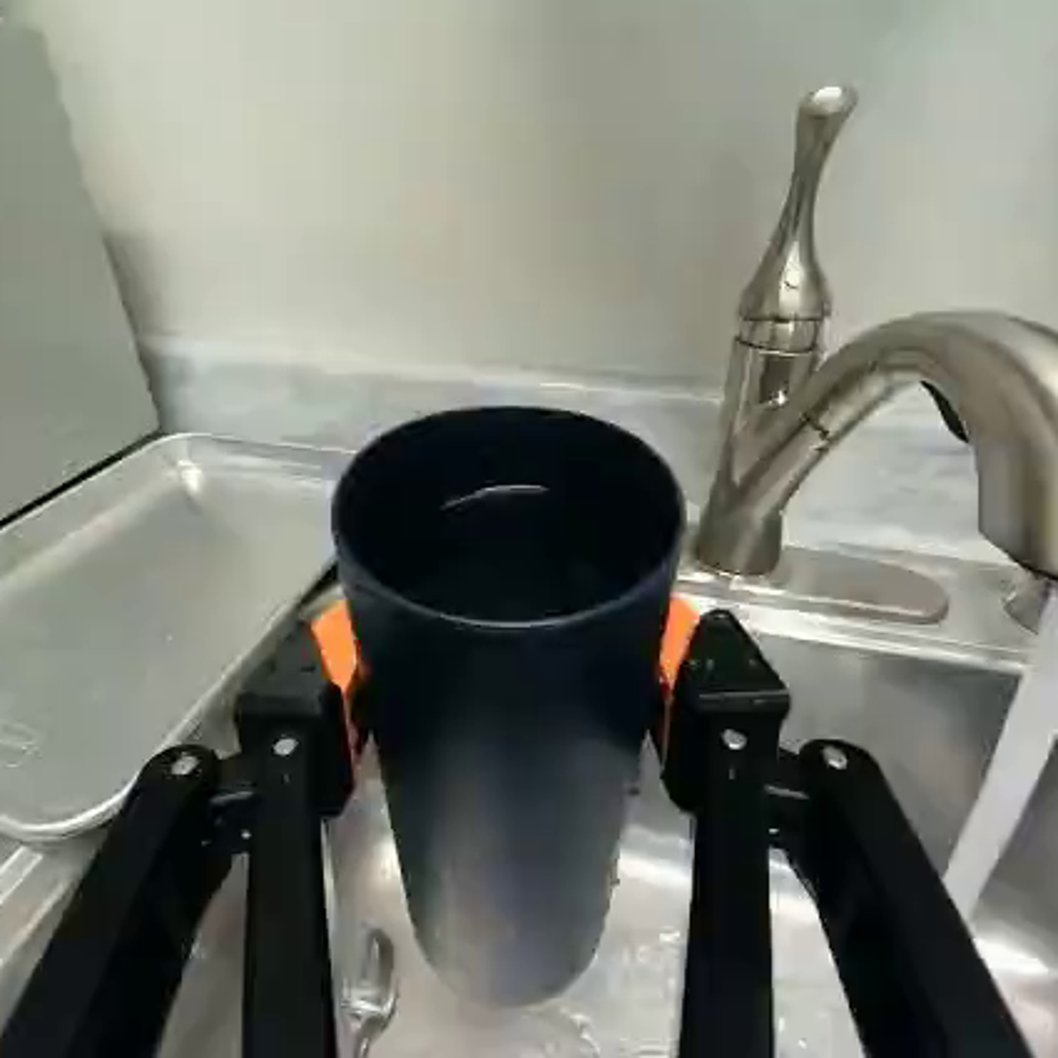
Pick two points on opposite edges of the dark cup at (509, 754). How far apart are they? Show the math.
Actual size: about 15.4 cm
Endpoints: (509, 409), (509, 1001)
Apparent size = 1001 - 409 = 592 px
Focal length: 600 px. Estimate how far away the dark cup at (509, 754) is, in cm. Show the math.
Depth = focal length * actual size / apparent size = 600 * 15.4 / 592 = 15.6 cm
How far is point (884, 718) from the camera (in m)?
0.359
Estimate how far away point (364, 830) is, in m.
0.428
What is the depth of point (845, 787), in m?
0.111
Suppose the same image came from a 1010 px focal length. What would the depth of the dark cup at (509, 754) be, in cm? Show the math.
Depth = focal length * actual size / apparent size = 1010 * 15.4 / 592 = 26.3 cm
